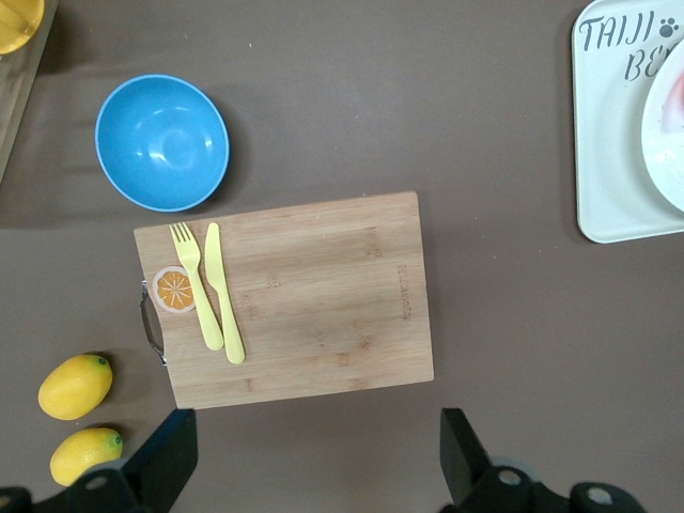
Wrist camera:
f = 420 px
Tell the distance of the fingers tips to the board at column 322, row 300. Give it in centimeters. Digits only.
33.1
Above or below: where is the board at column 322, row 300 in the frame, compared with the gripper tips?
above
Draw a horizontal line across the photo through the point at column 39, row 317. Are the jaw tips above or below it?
below
